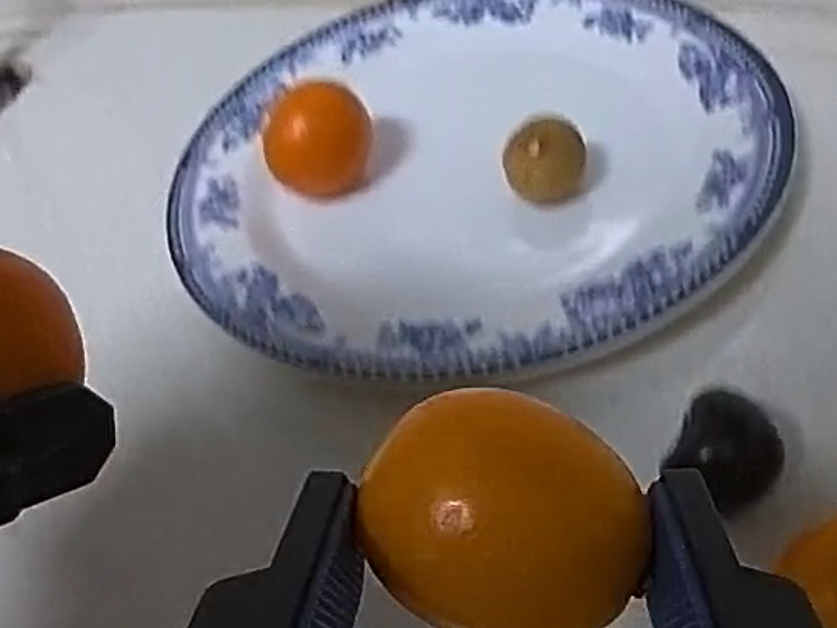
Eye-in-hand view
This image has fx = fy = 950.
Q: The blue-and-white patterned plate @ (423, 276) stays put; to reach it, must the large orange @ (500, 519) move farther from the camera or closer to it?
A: Farther.
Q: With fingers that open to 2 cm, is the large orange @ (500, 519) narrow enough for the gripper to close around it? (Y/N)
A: N.
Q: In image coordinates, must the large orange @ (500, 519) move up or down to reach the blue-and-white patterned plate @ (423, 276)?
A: Up.
